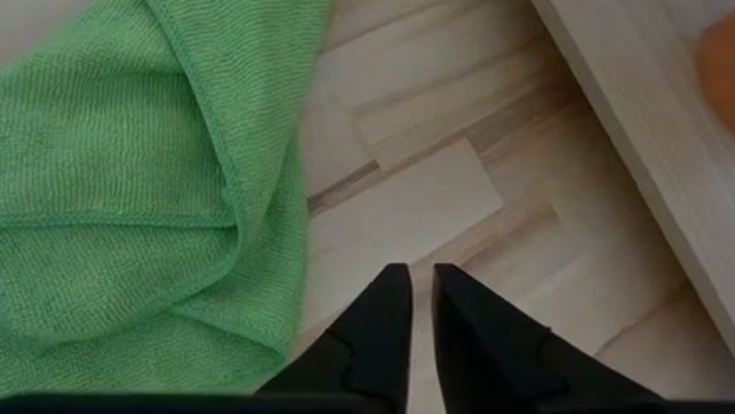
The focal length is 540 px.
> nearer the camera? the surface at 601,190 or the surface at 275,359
surface at 275,359
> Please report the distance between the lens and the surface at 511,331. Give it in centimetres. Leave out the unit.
7.5
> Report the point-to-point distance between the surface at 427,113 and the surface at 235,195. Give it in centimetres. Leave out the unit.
12.0
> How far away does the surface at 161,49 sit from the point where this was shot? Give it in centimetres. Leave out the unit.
21.9
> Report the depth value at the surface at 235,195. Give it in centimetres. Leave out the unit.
21.7
